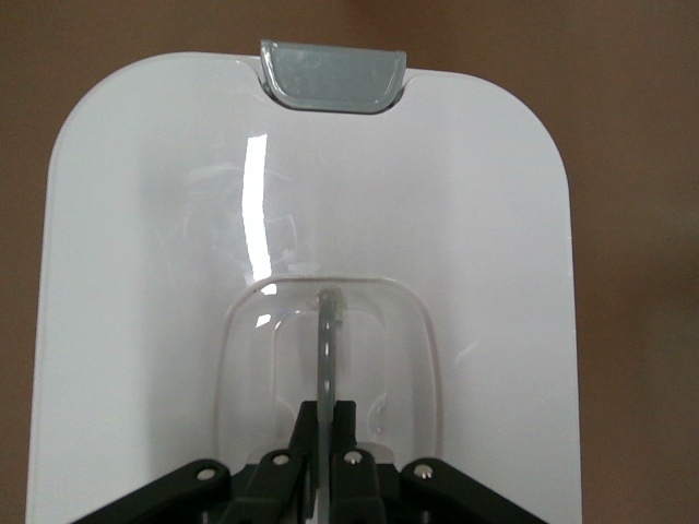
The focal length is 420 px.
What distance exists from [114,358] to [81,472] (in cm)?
4.1

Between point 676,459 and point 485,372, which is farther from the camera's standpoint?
point 676,459

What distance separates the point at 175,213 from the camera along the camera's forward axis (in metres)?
0.179

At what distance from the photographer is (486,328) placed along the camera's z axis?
0.190 m

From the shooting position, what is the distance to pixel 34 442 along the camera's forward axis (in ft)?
0.489

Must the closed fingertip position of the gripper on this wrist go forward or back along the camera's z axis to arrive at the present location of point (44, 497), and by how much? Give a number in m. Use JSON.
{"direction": "back", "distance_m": 0.018}

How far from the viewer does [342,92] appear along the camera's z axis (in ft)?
0.618

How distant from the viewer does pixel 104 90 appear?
0.562ft

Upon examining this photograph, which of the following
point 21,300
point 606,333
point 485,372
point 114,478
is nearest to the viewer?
point 114,478

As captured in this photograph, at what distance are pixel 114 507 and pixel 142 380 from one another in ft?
0.250

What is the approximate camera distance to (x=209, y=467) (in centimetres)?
11.1

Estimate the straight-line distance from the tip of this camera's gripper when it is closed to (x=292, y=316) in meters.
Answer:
0.050

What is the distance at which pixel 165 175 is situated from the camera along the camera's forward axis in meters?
0.177

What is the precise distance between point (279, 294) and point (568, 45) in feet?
1.432

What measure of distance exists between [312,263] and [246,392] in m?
0.063

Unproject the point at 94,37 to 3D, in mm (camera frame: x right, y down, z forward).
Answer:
(-199, -177, 324)

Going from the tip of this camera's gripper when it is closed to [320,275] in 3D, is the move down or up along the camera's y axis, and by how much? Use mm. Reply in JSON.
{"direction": "up", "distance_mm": 58}

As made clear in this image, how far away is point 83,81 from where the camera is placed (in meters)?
0.318

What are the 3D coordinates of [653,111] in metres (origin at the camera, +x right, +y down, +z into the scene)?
(0.327, -0.169, 0.456)

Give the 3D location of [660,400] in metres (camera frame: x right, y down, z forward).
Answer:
(0.305, 0.132, 0.415)

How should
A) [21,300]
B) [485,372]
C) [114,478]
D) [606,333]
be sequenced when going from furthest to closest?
1. [606,333]
2. [21,300]
3. [485,372]
4. [114,478]

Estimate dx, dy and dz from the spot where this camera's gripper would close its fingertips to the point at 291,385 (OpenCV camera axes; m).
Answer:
(-0.017, -0.010, 0.021)

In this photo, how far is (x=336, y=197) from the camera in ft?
0.629

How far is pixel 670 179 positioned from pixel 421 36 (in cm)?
30.8

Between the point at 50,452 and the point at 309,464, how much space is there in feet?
0.323

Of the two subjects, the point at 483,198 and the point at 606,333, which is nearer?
the point at 483,198

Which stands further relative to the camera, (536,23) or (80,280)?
(536,23)
